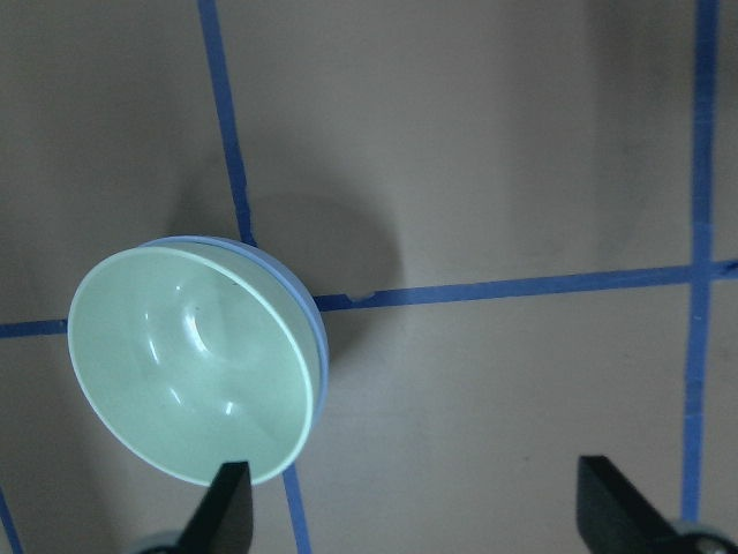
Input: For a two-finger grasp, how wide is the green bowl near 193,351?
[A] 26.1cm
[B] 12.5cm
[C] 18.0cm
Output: [B]
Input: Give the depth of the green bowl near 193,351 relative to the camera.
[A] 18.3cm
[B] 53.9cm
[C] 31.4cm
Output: [C]
